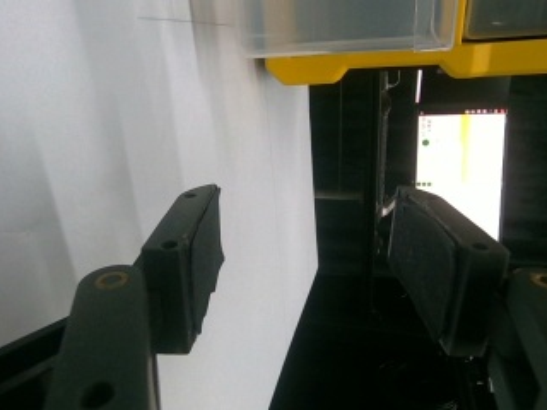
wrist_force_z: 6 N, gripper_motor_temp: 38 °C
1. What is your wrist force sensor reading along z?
6 N
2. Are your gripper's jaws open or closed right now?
The jaws are open, with a gap between them.
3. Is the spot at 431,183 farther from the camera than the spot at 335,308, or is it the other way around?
spot at 431,183
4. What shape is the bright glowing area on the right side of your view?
It is roughly rectangular.
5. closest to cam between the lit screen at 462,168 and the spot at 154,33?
spot at 154,33
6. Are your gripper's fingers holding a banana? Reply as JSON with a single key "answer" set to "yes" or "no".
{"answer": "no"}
